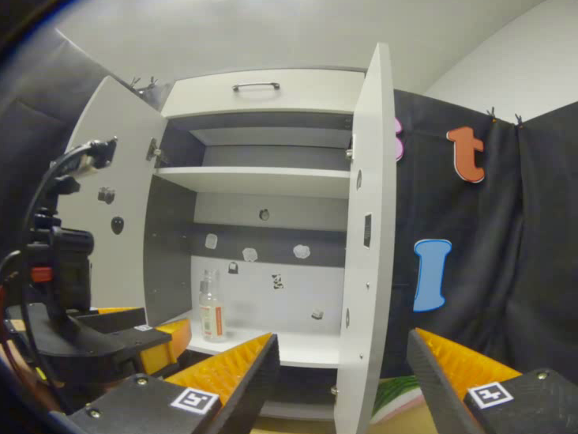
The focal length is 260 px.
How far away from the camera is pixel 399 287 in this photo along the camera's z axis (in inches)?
30.59

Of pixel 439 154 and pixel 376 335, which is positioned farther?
pixel 439 154

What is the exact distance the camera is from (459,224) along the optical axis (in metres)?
0.772

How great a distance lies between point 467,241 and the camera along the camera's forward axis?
768 mm

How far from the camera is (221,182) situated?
61.9 cm

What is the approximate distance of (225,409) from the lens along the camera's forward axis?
0.065 m

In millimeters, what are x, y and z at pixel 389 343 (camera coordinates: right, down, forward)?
(350, 530, 765)

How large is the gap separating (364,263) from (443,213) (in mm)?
692

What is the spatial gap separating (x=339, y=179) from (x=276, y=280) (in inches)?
15.27

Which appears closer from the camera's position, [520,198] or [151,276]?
[151,276]

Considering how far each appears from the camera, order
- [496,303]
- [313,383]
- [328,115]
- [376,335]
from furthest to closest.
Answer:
[496,303]
[313,383]
[328,115]
[376,335]

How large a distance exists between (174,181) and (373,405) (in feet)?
2.216

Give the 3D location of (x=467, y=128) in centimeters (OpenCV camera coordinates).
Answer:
(72.3, -44.8, 81.0)

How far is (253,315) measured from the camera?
28.02 inches

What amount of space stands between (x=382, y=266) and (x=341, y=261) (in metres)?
0.502

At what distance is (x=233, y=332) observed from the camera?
0.614 metres

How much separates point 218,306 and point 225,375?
495mm

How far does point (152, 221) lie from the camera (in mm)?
552

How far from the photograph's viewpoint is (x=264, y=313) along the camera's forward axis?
709 mm

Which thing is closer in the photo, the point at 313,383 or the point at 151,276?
the point at 151,276

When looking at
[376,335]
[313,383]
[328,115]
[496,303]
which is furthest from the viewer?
[496,303]

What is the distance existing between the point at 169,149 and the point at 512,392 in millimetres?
721

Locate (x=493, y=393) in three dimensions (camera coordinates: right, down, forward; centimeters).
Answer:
(6.7, 7.0, 4.4)
